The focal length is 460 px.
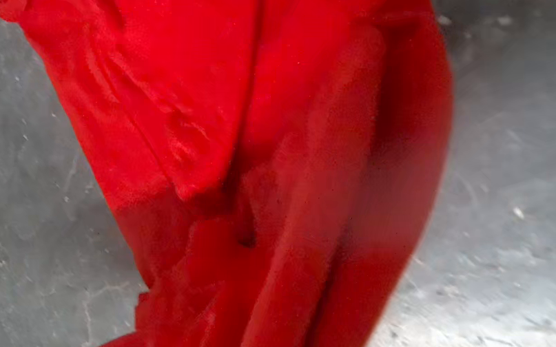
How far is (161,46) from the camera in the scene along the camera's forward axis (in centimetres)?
25.3

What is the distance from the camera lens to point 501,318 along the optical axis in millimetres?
209

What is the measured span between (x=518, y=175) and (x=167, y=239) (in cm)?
19.5

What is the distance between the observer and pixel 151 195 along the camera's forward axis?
0.295 m

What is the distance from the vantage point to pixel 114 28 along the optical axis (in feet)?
0.877

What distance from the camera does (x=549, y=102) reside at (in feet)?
0.619

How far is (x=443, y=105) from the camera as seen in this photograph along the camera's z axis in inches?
7.65

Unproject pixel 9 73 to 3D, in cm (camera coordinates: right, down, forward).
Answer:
(-23.1, -8.0, 38.0)

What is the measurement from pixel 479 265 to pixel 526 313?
0.025 m

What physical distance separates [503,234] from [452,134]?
0.142 ft

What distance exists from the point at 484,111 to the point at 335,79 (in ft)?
0.193

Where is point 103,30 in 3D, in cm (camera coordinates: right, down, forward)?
(-10.5, -7.8, 27.3)

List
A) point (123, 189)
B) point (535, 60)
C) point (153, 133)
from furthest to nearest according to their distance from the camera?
1. point (123, 189)
2. point (153, 133)
3. point (535, 60)

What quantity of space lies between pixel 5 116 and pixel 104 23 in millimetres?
198

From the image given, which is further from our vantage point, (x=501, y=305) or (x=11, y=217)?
(x=11, y=217)

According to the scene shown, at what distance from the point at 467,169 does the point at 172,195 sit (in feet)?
0.538

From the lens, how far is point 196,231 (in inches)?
9.91

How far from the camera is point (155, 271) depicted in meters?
0.305

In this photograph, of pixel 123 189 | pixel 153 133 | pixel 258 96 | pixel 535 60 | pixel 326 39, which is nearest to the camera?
pixel 535 60

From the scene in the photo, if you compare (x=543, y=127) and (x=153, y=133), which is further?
(x=153, y=133)

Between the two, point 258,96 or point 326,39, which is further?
point 258,96

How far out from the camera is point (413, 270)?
22.5 centimetres

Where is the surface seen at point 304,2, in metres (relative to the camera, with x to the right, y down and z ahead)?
(0.009, -0.068, 0.214)
